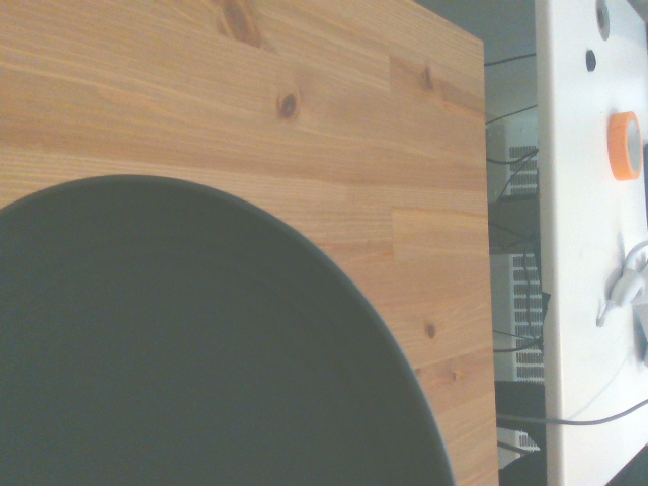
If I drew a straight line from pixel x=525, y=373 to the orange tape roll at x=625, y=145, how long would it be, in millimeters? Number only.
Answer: 1379
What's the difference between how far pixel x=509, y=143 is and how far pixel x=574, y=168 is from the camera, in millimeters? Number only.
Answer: 1372
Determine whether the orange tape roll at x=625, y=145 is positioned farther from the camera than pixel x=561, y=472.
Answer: yes
